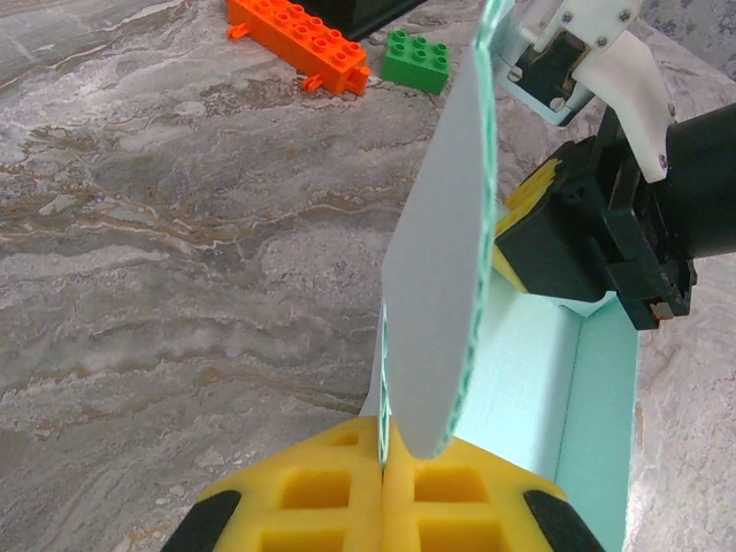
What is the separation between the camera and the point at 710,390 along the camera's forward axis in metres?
0.270

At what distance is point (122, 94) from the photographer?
10.20 inches

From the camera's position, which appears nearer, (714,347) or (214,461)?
(214,461)

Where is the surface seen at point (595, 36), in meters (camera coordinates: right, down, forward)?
(0.074, -0.080, 0.148)

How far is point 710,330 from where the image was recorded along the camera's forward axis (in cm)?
29.5

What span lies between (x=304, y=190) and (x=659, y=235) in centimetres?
17.8

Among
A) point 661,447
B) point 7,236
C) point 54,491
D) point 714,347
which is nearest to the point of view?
point 54,491

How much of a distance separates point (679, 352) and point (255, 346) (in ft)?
0.838

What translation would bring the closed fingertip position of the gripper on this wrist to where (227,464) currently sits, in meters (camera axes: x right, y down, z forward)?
(-0.061, 0.041, 0.090)

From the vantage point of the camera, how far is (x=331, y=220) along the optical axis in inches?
10.10

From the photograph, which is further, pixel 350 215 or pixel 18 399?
pixel 350 215

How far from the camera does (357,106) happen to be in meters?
0.309

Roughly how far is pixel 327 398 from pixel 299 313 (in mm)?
44

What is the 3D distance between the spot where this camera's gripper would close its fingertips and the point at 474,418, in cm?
13.8

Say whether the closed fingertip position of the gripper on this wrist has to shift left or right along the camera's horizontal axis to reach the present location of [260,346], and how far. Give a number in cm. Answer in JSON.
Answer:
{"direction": "left", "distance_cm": 5.4}

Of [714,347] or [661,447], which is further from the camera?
[714,347]

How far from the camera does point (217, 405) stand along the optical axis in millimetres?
193

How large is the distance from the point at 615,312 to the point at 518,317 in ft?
0.166

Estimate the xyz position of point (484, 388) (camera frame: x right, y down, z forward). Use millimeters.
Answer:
(56, 56, 227)

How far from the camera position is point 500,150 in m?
0.328

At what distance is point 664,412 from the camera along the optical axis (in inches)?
9.99

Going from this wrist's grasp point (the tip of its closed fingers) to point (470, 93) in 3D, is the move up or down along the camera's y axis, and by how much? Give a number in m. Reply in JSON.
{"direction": "up", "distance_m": 0.057}

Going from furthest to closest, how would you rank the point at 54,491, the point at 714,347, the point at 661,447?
the point at 714,347 → the point at 661,447 → the point at 54,491

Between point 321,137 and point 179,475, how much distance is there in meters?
0.204

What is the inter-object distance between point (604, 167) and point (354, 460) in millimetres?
169

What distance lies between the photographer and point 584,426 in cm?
21.3

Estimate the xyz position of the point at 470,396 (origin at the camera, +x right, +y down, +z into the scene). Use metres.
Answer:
(0.048, 0.059, 0.224)
